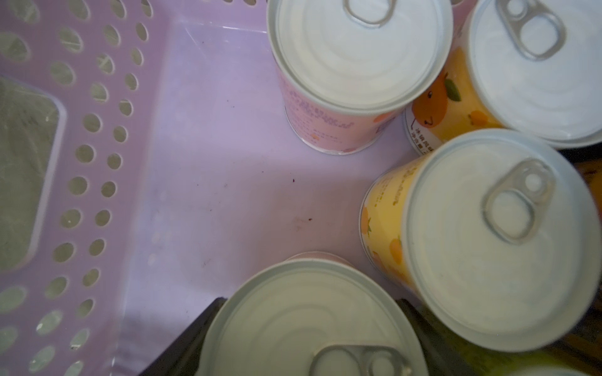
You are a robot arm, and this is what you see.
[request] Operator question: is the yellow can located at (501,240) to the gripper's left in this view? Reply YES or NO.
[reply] NO.
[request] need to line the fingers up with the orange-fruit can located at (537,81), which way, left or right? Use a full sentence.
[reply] Relative to my fingers, the orange-fruit can located at (537,81) is on my right.
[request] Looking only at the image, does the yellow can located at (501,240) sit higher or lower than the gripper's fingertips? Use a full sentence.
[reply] In the image, the yellow can located at (501,240) appears higher than the gripper's fingertips.
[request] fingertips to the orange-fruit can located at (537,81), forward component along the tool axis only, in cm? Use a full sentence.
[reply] For the fingertips to be even with the orange-fruit can located at (537,81), the arm must advance 3.3 cm.
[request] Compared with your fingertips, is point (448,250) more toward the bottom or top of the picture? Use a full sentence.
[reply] Point (448,250) is nearer the top of the picture than the fingertips.
